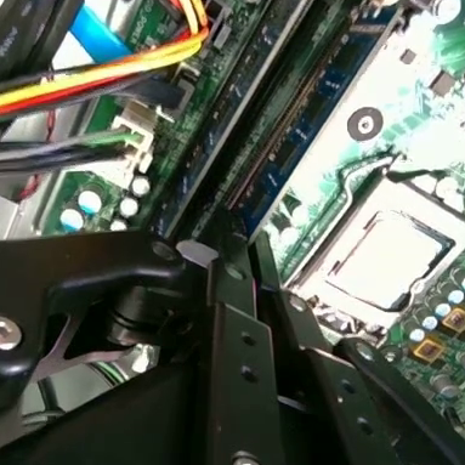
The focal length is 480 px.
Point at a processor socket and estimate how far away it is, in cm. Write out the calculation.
Position in the image: (400, 236)
Endpoints: (341, 311), (433, 199)
Apparent size = sqrt((433 - 341)^2 + (311 - 199)^2) = 145 px
True size ≈ 5.3 cm
Distance = focal length * true size / apparent size = 480 * 5.3 / 145 = 17.5 cm
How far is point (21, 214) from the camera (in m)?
0.18
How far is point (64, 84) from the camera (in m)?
0.10
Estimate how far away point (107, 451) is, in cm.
6.9
